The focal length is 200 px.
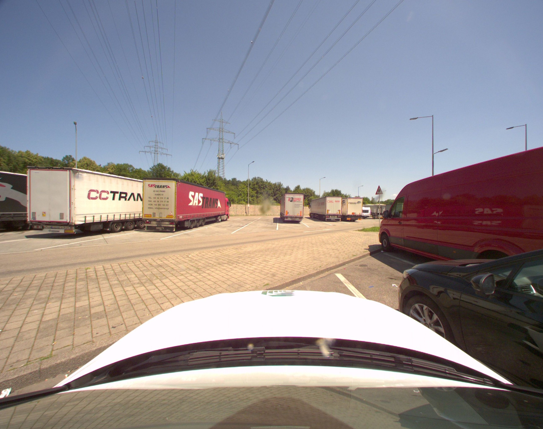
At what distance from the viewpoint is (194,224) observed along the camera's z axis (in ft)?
60.5

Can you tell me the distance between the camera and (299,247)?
27.1ft

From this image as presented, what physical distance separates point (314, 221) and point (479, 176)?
2952cm

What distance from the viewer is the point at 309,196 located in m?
70.4

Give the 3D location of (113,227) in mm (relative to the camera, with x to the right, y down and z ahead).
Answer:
(-11429, 977, 14326)

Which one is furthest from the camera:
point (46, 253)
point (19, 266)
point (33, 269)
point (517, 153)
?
point (46, 253)

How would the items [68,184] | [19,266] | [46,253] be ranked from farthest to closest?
[68,184] > [46,253] > [19,266]

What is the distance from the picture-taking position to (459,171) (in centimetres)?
463

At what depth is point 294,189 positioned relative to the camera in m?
70.8

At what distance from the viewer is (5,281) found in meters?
4.09

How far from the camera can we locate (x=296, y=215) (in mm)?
26781

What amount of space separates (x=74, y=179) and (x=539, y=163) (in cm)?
1757

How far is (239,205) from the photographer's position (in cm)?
4771

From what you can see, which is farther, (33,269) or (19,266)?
(19,266)

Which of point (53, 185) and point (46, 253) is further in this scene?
point (53, 185)

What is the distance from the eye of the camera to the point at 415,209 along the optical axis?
6128 mm

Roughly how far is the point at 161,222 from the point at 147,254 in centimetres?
892

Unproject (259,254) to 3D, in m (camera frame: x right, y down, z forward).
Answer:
(-0.53, 1.35, 6.69)

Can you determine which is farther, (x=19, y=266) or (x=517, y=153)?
(x=19, y=266)

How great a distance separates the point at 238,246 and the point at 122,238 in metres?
8.73

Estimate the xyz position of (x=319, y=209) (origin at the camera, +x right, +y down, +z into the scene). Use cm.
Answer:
(796, -72, 3654)

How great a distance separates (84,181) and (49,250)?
4.97m

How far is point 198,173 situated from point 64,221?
36.2 metres
